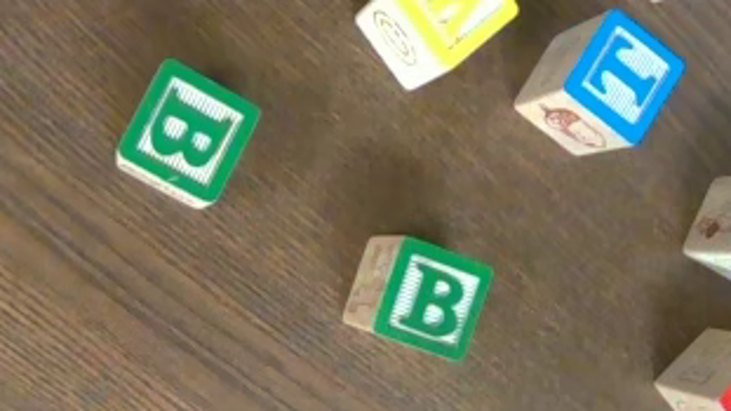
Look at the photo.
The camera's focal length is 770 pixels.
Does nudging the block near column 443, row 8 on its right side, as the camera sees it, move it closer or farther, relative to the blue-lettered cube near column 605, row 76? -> farther
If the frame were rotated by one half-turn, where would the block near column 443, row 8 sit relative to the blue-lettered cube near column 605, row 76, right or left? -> right
